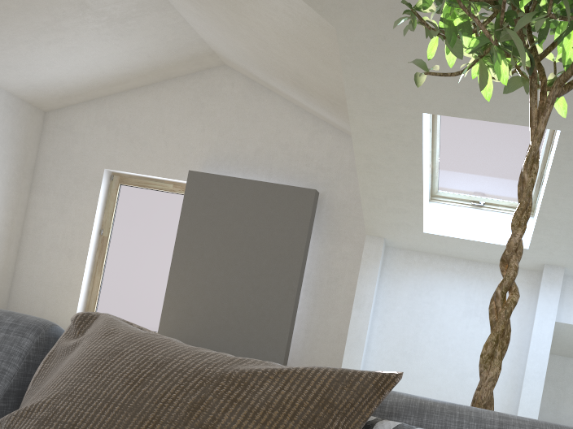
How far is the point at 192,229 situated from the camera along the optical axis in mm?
8880

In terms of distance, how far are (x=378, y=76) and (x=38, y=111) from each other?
5875 mm

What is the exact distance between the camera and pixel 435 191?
7199 mm

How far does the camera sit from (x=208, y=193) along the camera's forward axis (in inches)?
351

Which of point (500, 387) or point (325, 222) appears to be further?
point (325, 222)

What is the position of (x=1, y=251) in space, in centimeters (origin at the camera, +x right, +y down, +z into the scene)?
(-359, 49, 947)

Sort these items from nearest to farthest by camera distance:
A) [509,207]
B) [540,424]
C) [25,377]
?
[540,424]
[25,377]
[509,207]

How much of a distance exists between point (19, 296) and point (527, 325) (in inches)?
254

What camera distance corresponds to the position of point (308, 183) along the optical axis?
894 cm

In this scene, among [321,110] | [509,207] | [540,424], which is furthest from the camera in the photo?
[321,110]

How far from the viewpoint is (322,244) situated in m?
8.75

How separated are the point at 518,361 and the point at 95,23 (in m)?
5.65

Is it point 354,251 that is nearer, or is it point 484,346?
point 484,346

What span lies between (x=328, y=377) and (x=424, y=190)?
589 cm

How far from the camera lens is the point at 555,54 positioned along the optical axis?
480 cm

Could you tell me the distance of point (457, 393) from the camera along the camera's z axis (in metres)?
7.23

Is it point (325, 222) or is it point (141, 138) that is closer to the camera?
point (325, 222)

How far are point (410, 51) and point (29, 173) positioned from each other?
6311mm

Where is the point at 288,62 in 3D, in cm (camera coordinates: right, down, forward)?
(3, -144, 713)

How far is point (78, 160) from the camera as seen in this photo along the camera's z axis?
9798mm

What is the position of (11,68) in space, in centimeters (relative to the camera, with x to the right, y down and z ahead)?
(-309, -162, 875)

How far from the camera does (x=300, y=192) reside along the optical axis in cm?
861

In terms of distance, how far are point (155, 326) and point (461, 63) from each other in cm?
570
